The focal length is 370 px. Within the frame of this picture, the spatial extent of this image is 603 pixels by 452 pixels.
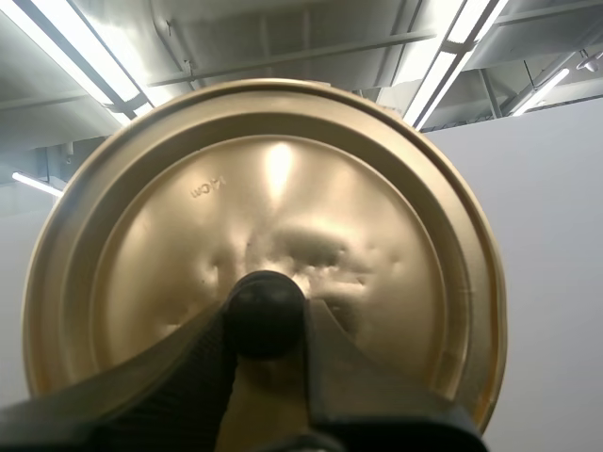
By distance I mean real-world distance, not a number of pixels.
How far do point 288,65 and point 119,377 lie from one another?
7.829 feet

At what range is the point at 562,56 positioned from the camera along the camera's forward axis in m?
3.069

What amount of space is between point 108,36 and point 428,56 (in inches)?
73.25

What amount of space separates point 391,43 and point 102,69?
1.581m

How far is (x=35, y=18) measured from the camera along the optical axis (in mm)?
1339

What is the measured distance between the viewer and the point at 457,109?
380.0cm

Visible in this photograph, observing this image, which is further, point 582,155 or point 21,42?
point 21,42

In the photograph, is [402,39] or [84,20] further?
[402,39]

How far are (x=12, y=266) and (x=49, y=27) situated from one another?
1470mm

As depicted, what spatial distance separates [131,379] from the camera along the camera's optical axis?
6.9cm

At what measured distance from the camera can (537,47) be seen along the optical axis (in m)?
2.534

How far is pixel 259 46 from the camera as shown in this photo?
2.019 m

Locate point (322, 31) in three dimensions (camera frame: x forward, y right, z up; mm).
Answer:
(1992, 79, 1059)

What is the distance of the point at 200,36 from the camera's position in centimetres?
186.3

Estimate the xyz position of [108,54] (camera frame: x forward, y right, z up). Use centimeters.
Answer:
(162.4, -89.3, 76.6)

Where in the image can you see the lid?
(282,180)

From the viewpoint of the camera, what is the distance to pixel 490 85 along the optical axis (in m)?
3.786

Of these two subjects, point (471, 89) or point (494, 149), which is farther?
point (471, 89)
